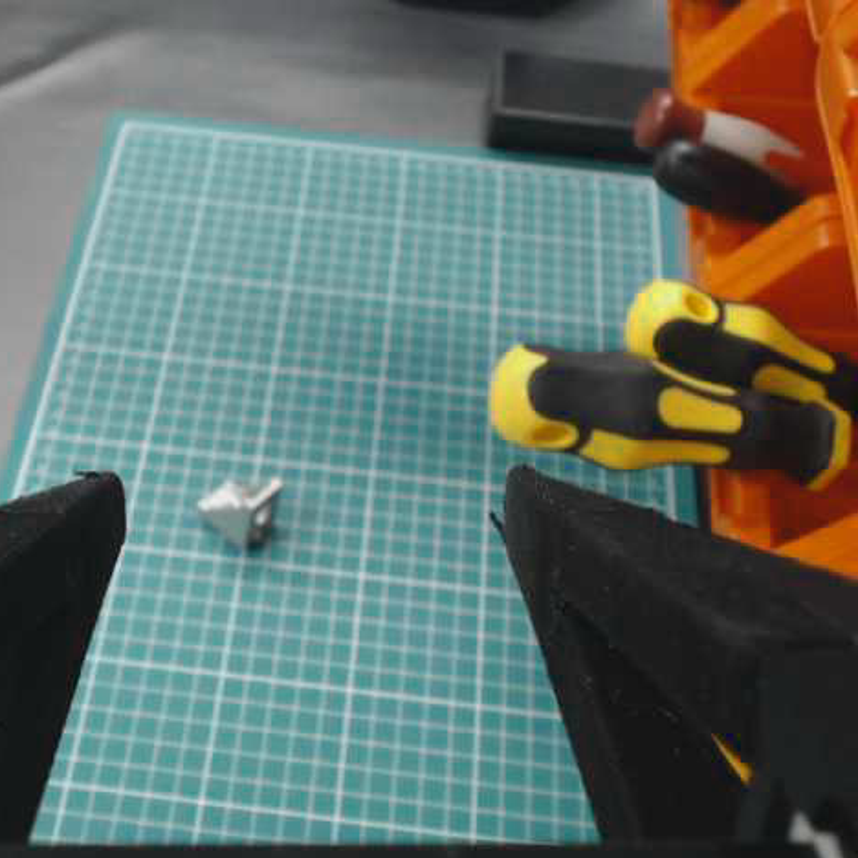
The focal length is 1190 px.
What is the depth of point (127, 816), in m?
0.42
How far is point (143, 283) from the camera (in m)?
0.54
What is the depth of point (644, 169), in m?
0.60
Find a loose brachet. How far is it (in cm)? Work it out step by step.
Location: (241, 510)
Endpoints: (198, 514), (272, 514)
Apparent size = 272 - 198 = 74 px
Actual size ≈ 3.0 cm
Depth = focal length * actual size / apparent size = 1190 * 3.0 / 74 = 48.2 cm
